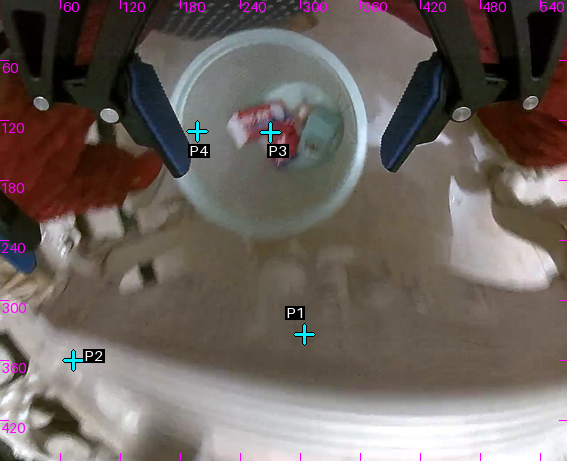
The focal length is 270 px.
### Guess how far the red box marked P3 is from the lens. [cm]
44.7 centimeters.

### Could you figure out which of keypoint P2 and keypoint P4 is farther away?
Keypoint P4.

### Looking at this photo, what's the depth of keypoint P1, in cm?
16.9 centimeters.

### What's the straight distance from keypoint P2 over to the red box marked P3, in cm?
42.9 centimeters.

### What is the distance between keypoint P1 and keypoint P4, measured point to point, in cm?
32.0 centimeters.

